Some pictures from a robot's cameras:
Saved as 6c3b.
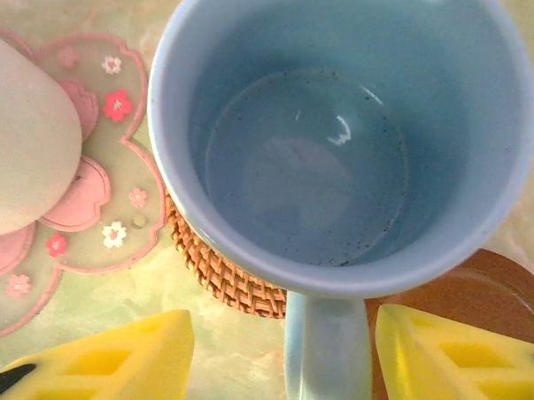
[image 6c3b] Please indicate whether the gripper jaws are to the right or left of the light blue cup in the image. left
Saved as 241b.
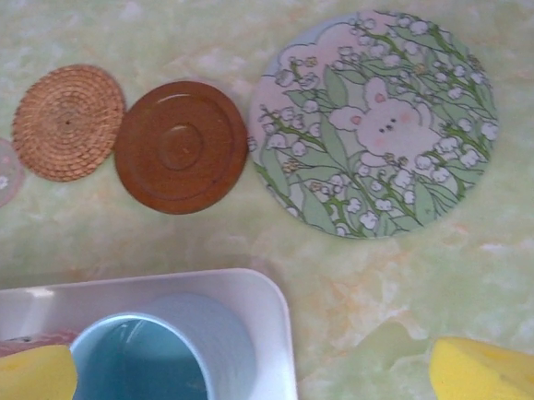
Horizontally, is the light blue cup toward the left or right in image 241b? left
